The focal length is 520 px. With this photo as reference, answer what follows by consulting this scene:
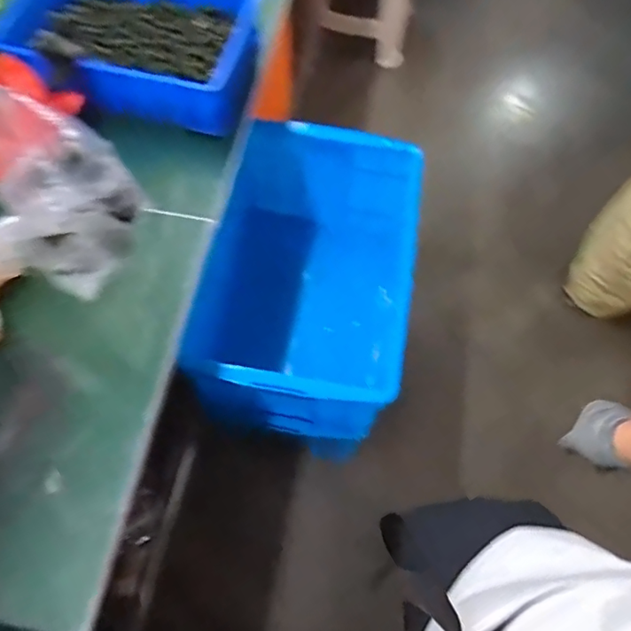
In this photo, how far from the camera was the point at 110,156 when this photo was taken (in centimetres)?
68.9

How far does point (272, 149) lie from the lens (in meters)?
1.061

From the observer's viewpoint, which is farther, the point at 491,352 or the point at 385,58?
the point at 385,58

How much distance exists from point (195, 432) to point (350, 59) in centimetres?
144.2

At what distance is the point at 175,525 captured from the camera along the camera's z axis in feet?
3.798

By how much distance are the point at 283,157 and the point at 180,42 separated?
12.46 inches

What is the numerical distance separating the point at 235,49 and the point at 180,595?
1059 mm

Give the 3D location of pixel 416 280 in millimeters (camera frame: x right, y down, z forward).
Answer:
(308, -106, 1568)

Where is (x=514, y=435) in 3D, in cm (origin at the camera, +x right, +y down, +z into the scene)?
(55.3, 33.4, 143.5)

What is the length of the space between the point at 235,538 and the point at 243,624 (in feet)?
0.590

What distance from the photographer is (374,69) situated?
192.3 cm

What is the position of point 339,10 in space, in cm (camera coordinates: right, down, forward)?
(8.3, -104.1, 175.9)

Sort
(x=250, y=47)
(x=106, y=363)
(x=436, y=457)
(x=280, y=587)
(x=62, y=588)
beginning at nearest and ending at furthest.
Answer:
(x=62, y=588), (x=250, y=47), (x=106, y=363), (x=280, y=587), (x=436, y=457)

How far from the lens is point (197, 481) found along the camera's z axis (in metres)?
1.228

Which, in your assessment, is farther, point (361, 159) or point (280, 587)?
point (280, 587)

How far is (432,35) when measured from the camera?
209.4 cm

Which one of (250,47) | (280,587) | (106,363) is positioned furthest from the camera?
(280,587)

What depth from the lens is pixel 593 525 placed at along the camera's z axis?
4.313 feet

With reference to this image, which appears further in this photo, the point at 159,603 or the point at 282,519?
the point at 282,519

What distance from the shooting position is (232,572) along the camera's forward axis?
1.197 metres

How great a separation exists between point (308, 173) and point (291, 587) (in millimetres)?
975

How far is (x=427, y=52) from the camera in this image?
6.741 feet

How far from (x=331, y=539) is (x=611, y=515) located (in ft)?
2.283
